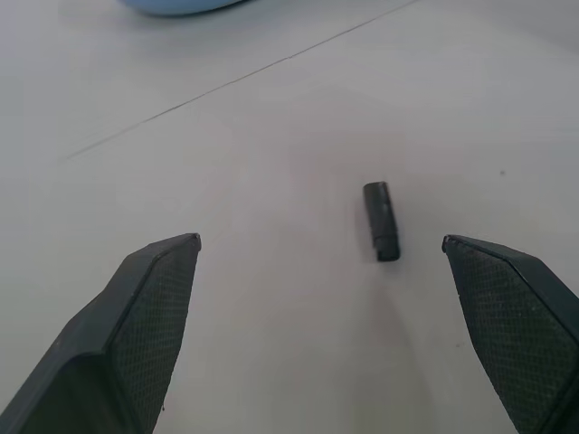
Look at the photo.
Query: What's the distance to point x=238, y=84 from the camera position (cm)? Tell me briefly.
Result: Looking through the camera, point x=238, y=84 is about 22.6 centimeters away.
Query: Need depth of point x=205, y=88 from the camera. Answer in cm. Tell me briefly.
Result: In this image, the depth of point x=205, y=88 is roughly 22.9 centimeters.
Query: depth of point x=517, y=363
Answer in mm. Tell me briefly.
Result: From the lens, point x=517, y=363 is about 68 millimeters away.
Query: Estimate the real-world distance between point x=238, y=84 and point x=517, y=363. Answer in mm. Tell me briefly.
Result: A straight line from point x=238, y=84 to point x=517, y=363 would be 208 millimeters long.
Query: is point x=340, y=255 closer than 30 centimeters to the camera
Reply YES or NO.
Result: YES
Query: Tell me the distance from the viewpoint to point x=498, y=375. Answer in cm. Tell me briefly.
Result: The range from the camera to point x=498, y=375 is 7.5 centimeters.
